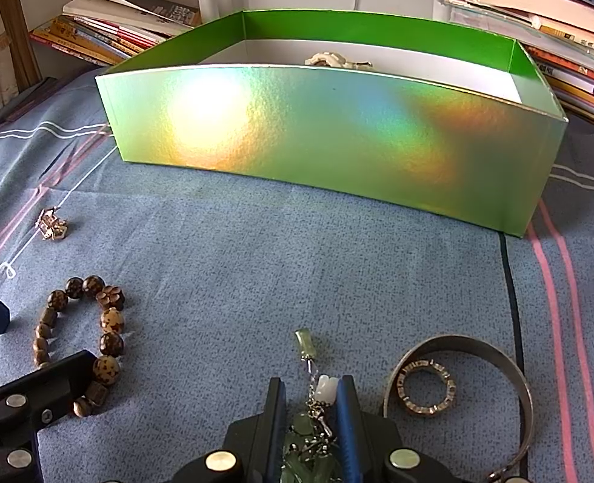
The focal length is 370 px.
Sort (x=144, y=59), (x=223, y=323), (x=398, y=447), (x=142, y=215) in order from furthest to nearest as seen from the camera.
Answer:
(x=144, y=59)
(x=142, y=215)
(x=223, y=323)
(x=398, y=447)

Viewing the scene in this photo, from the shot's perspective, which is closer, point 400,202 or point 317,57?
point 400,202

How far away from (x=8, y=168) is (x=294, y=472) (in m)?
0.40

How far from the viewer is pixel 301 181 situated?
0.695 ft

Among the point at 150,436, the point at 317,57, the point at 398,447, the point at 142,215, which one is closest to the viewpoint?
the point at 398,447

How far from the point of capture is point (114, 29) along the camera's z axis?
0.45 m

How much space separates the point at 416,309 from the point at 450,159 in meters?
0.07

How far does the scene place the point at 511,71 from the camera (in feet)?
0.89

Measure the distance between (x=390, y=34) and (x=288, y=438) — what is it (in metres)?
0.34

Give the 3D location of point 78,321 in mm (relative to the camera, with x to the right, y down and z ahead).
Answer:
(-107, 35, 156)

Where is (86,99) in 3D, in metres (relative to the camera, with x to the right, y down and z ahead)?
(-0.273, -0.195, 0.410)

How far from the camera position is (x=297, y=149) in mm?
197

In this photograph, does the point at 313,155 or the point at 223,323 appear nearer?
the point at 223,323

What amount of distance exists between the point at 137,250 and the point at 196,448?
0.374ft

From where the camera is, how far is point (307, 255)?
0.575 ft

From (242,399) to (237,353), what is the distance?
2.0 centimetres

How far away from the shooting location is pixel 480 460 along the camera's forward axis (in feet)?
0.33

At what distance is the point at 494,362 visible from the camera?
0.414 feet

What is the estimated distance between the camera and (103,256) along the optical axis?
188mm

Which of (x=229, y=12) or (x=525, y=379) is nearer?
(x=525, y=379)

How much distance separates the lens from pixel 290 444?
0.11 meters

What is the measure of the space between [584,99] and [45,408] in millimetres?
468

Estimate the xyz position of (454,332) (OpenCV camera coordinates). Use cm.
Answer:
(6.4, 3.6, 14.0)
